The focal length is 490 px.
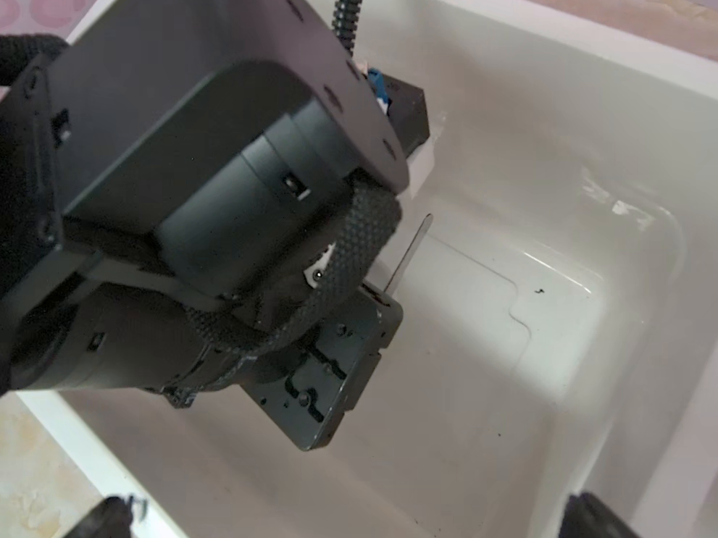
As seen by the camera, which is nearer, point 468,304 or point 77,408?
point 77,408

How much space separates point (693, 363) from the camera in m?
0.16

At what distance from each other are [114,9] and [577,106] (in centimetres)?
18.4

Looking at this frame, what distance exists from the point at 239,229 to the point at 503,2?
159 millimetres

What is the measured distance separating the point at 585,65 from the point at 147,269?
175 mm

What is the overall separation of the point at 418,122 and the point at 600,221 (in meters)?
0.12

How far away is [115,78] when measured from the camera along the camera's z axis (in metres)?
0.09

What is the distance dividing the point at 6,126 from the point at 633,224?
0.837 feet

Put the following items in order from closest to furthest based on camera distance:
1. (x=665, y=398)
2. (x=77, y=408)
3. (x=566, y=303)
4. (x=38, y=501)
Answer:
(x=665, y=398)
(x=77, y=408)
(x=566, y=303)
(x=38, y=501)

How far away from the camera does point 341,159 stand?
9.4 centimetres

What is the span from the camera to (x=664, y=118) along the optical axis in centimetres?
18.7

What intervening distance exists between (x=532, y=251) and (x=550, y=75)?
14.8 centimetres

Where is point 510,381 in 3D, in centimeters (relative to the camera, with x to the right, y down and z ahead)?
(9.6, 6.7, 31.7)

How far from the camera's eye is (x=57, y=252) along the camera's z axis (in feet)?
0.28

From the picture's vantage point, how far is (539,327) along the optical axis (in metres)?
0.32

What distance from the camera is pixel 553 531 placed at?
0.629 feet

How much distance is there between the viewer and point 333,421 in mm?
203

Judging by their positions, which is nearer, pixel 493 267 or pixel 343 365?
pixel 343 365

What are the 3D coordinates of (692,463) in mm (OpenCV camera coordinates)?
(92, 50, 140)

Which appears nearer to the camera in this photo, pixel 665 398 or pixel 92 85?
pixel 92 85

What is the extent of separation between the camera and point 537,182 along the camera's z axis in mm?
270

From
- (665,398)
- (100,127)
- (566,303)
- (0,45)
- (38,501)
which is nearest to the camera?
(100,127)

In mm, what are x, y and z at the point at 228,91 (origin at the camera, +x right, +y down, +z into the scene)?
(-22, -28, 79)
